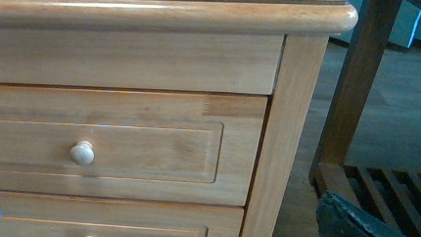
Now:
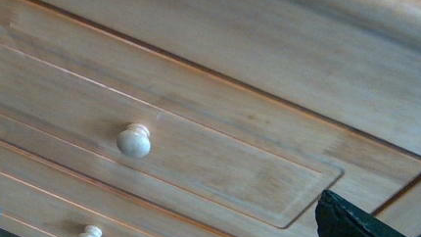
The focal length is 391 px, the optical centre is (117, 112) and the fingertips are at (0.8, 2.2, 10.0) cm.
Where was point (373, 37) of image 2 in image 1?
[183, 34]
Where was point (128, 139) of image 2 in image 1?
[76, 152]
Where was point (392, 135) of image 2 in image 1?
[233, 87]
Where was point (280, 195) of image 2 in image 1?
[196, 156]
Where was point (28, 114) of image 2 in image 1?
[10, 162]
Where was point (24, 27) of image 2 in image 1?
out of view
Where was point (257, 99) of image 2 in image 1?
[144, 95]
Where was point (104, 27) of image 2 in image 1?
[33, 85]
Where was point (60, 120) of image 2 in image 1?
[32, 159]
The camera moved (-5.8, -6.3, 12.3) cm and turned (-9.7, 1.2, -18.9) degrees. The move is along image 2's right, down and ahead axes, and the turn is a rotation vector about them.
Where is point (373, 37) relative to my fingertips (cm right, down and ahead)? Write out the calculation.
Same point in image 1: (183, 34)
Lens distortion: small
With the camera's turn undone = (183, 34) rotated by (9.7, -1.2, 18.9) degrees = (211, -10)
Parallax in x = 211 − 373 = -162 px
Pixels from centre = 211 − 117 = 94 px
Depth = (focal length × move right − pixels from centre × move ahead) ÷ parallax = (391 × (-5.8) − 94 × 12.3) ÷ (-162) = (-2267.8 − 1156.2) ÷ (-162) = -3424 ÷ (-162) = 21.1 cm
Right of the camera = (x − centre x) × depth ÷ focal length = (373 − 117) × 21.1 ÷ 391 = 13.8 cm
Down from the camera = (y − centre y) × depth ÷ focal length = (37 − 112) × 21.1 ÷ 391 = -4.0 cm
Offset = (right, down, depth) − fingertips = (13.8, -4.0, 21.1) − (0.8, 2.2, 10.0) = (13.0, -6.2, 11.1) cm
Between the fingers? no
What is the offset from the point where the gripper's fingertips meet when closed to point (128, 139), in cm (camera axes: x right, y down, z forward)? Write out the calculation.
Same point in image 1: (76, 152)
Lens distortion: small
With the camera's turn undone = (76, 152) rotated by (9.7, -1.2, 18.9) degrees = (68, 70)
Parallax in y = 70 − 139 = -69 px
Pixels from centre = 70 − 112 = -42 px
Depth = (focal length × move down − pixels from centre × move ahead) ÷ parallax = (391 × (-6.3) − (-42) × 12.3) ÷ (-69) = (-2463.3 − (-516.6)) ÷ (-69) = -1946.7 ÷ (-69) = 28.2 cm
Right of the camera = (x − centre x) × depth ÷ focal length = (128 − 117) × 28.2 ÷ 391 = 0.8 cm
Down from the camera = (y − centre y) × depth ÷ focal length = (139 − 112) × 28.2 ÷ 391 = 1.9 cm
Offset = (right, down, depth) − fingertips = (0.8, 1.9, 28.2) − (0.8, 2.2, 10.0) = (0.0, -0.3, 18.2) cm
Between the fingers? no
